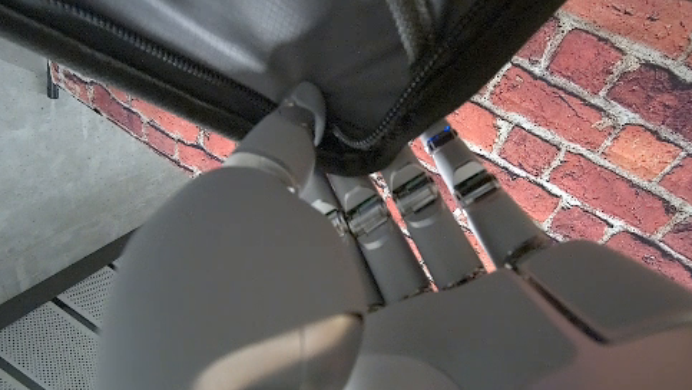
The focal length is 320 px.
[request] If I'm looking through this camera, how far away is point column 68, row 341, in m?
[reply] 1.177
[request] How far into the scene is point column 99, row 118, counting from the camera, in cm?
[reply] 111.3
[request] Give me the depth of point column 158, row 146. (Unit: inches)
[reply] 32.7
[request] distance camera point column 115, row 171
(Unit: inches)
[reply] 50.1
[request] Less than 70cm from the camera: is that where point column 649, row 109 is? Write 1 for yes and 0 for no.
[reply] 1
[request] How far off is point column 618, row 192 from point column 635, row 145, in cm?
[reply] 7.1
